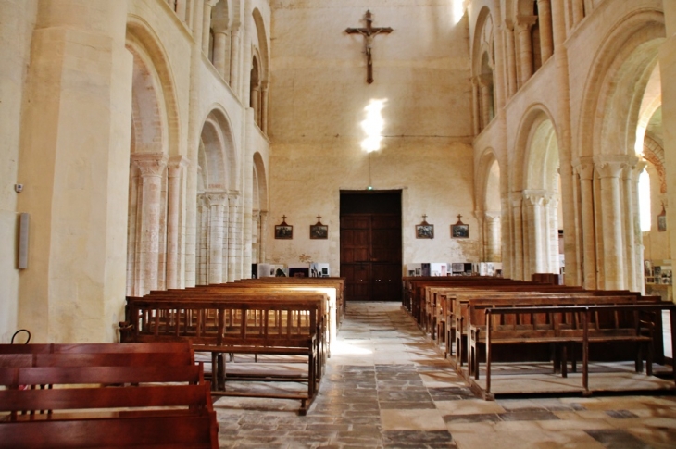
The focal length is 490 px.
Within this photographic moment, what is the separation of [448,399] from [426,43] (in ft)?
53.1

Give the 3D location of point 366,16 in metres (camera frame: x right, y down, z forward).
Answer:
(1.05, -7.72, 18.30)

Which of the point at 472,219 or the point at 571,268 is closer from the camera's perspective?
the point at 571,268

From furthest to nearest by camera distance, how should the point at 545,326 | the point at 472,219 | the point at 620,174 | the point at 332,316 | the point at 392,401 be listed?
the point at 472,219, the point at 620,174, the point at 332,316, the point at 545,326, the point at 392,401

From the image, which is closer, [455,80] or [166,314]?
[166,314]

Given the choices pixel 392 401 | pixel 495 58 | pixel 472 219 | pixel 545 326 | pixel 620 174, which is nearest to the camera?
pixel 392 401

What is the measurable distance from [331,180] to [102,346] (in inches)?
595

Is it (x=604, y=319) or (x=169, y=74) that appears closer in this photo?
(x=604, y=319)

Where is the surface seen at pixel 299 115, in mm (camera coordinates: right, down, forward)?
(-1413, -4019, 18156)

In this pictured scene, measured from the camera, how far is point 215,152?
12.8m

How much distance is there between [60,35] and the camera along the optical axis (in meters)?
4.75

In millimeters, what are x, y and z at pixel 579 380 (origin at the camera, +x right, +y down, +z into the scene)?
(2510, 1628, 5137)

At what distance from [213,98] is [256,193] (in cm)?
649

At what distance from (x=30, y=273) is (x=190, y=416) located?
3.36 meters

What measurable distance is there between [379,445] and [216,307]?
2.10 meters

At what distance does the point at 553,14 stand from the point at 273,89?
1039 centimetres

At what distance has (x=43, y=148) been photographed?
461 centimetres

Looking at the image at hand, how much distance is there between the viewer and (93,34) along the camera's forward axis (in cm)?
490

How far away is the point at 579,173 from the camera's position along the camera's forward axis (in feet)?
31.7

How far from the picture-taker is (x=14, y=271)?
14.6ft

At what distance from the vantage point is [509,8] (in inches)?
519

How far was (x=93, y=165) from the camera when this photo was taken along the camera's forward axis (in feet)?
15.6

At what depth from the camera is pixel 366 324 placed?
1052 centimetres
